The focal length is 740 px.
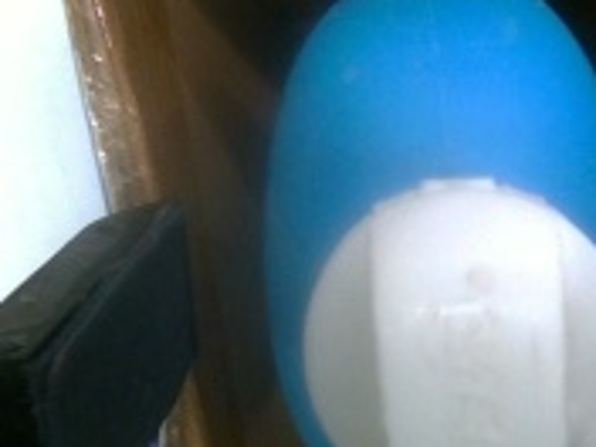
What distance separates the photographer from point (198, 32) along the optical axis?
0.140 meters

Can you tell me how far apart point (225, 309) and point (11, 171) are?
7.43 inches

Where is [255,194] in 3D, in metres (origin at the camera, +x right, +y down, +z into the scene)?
(-0.008, -0.006, 0.156)

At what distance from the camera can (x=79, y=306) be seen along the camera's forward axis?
2.88 inches

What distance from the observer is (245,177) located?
0.500 ft

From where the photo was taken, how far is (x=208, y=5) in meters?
0.147

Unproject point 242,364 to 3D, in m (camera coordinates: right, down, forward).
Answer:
(-0.009, 0.025, 0.134)

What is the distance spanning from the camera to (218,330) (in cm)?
11.9

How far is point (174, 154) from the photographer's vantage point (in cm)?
11.5

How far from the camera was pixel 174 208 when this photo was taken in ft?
0.312

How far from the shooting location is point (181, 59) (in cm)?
13.0

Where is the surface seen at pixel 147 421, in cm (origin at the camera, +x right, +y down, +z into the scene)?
(-1.6, 2.2, 8.4)

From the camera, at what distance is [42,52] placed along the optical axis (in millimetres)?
285

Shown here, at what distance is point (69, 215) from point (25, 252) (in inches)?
0.89
